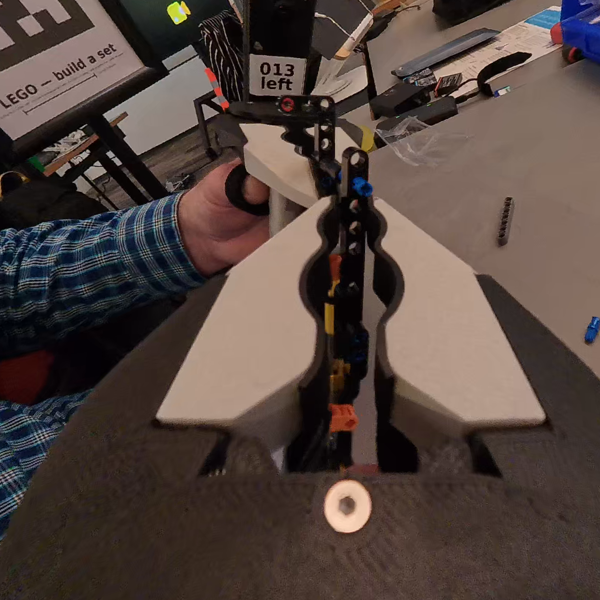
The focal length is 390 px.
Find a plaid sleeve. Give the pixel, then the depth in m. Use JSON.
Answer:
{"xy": [38, 274], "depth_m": 0.370}

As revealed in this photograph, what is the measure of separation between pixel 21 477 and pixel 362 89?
86.2 centimetres

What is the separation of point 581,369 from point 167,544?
70 millimetres

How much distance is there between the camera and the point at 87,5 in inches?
20.03

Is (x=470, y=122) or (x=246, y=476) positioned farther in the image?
(x=470, y=122)

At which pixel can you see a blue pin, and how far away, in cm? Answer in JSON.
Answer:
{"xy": [593, 330], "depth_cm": 21.7}

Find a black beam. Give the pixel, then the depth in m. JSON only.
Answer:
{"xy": [504, 221], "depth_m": 0.306}

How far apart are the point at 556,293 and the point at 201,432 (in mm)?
265

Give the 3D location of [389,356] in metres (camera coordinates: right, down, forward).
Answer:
(0.018, 0.010, 0.075)

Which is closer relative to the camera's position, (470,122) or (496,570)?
(496,570)

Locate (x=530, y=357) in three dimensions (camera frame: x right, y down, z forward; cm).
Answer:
(4.4, 1.1, 7.2)

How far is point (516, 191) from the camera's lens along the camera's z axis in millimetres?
333

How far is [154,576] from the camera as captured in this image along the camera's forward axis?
0.052m

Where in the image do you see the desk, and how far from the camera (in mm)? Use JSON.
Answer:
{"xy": [593, 198], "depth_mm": 279}

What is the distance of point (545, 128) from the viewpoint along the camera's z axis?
0.370m

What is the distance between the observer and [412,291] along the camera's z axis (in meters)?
0.088

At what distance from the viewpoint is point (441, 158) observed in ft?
1.432

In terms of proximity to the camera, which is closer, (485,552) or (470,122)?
(485,552)

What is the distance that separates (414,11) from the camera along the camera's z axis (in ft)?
3.744

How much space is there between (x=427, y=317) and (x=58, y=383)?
3.716 feet

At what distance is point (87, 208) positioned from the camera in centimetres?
146.7
